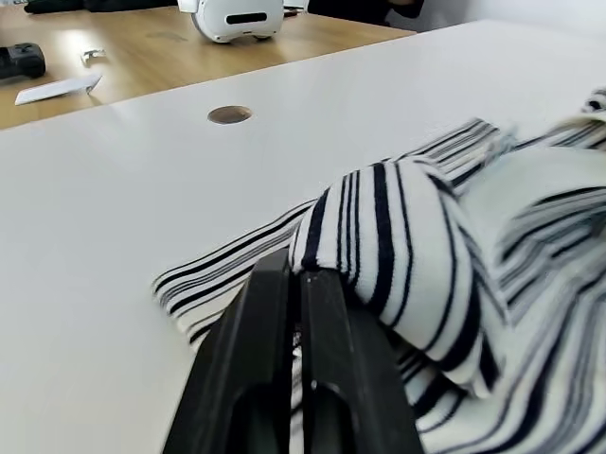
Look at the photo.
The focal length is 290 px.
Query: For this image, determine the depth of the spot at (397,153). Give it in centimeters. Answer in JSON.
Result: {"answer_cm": 27}
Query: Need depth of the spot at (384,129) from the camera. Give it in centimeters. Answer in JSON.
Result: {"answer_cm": 30}
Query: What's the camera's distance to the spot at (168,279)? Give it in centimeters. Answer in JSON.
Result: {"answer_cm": 17}
